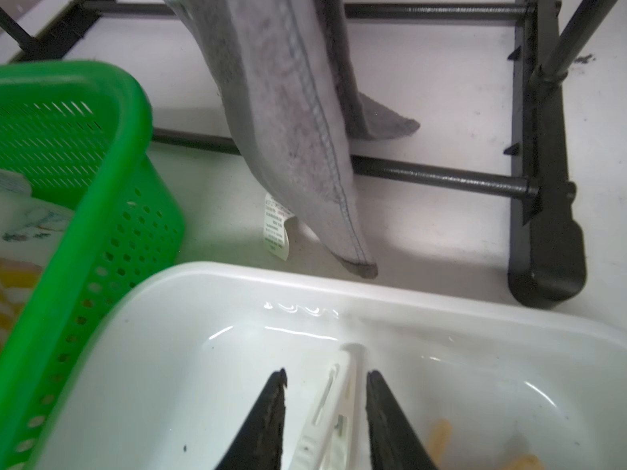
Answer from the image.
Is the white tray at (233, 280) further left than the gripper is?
Yes
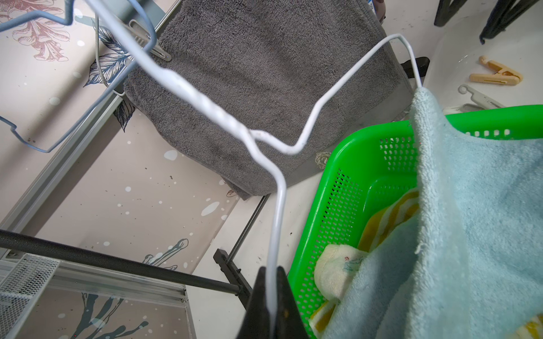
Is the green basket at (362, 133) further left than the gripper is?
No
